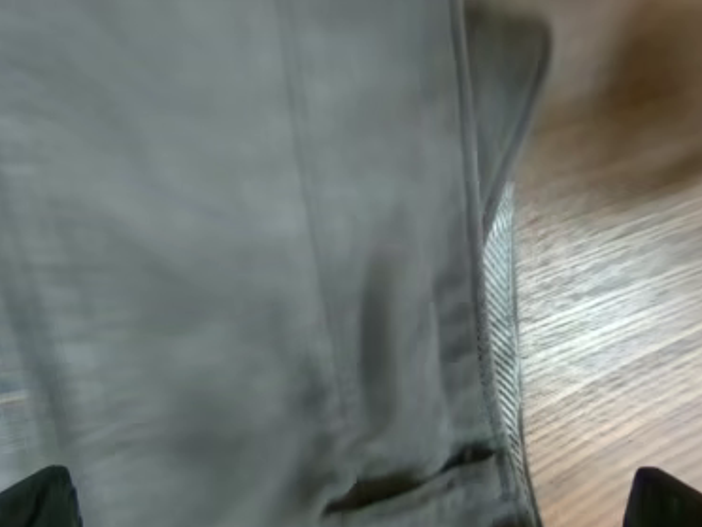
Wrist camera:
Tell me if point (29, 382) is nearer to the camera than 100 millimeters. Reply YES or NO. NO
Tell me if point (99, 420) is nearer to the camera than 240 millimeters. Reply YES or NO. YES
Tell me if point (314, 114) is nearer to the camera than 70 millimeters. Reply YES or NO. NO
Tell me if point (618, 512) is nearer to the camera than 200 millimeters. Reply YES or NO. NO
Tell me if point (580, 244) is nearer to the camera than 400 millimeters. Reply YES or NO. YES
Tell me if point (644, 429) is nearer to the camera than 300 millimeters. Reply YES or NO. YES
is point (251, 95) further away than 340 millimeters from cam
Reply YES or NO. NO
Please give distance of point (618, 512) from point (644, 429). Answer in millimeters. 39 millimeters
